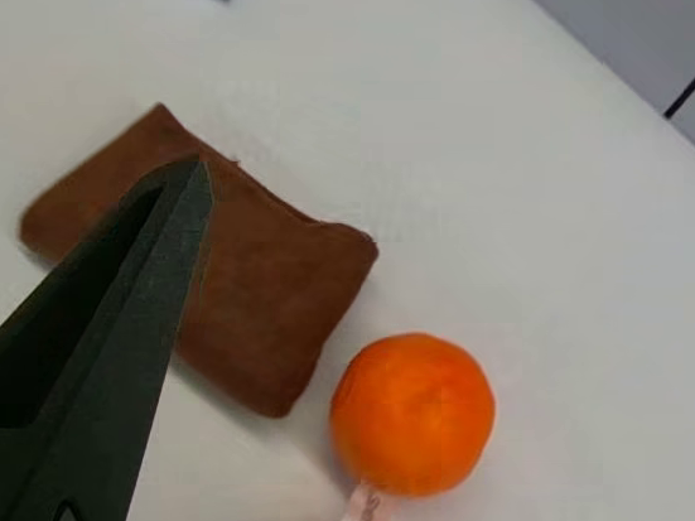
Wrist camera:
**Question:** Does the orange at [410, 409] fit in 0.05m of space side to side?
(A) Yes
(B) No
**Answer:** B

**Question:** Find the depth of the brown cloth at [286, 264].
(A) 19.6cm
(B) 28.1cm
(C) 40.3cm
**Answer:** C

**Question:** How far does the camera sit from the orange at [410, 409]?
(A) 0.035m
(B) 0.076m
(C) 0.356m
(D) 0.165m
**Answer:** C

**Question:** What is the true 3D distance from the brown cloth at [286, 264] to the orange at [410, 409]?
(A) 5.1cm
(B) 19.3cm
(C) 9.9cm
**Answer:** C

